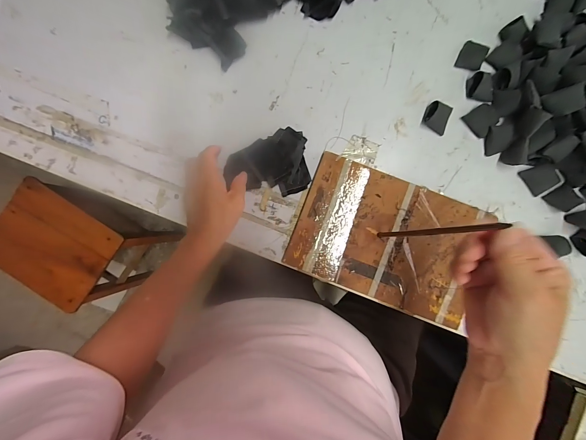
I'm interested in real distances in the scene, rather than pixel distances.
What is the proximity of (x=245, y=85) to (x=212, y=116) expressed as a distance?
0.071 metres

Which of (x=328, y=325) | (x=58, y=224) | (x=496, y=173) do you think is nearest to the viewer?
(x=328, y=325)

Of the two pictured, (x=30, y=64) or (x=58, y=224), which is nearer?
(x=30, y=64)

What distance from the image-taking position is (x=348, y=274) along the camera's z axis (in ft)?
1.253

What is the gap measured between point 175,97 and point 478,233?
1.424 ft

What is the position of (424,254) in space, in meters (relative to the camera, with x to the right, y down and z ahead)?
(0.193, 0.050, 0.384)

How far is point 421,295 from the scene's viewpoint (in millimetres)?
381

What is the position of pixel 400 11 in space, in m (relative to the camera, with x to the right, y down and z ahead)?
(0.168, -0.324, 0.408)

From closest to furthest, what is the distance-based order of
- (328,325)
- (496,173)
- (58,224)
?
(328,325), (496,173), (58,224)

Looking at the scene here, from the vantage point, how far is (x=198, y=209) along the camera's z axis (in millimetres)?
303

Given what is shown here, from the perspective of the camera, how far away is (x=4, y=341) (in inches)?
43.82

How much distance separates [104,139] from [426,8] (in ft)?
1.772

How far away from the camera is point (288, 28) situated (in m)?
0.411

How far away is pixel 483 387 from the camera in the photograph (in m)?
0.218

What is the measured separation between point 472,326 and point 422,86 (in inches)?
13.82

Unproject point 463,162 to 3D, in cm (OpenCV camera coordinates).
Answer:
(26.0, -8.8, 39.9)

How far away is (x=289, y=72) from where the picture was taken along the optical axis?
16.05 inches

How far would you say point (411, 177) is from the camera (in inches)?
15.63

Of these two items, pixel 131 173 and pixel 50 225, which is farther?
pixel 50 225

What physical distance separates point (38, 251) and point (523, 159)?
1080mm

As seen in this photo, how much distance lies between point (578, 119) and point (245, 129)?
474 mm

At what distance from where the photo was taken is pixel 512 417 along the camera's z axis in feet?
0.687

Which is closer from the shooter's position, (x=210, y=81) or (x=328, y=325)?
(x=328, y=325)
